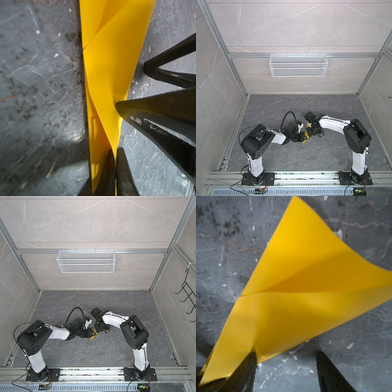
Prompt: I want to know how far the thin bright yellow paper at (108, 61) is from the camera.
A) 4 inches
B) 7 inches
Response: A) 4 inches

